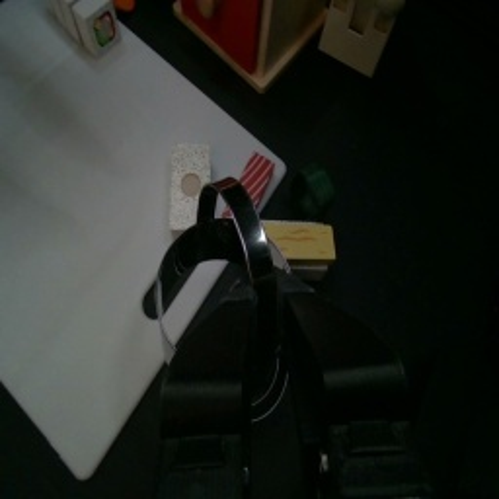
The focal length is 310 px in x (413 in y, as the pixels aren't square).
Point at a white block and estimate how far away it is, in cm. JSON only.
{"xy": [96, 22], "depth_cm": 36.2}
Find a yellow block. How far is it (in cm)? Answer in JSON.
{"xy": [307, 242], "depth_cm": 28.5}
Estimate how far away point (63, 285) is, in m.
0.29
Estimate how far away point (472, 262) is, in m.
0.33
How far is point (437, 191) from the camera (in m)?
0.36
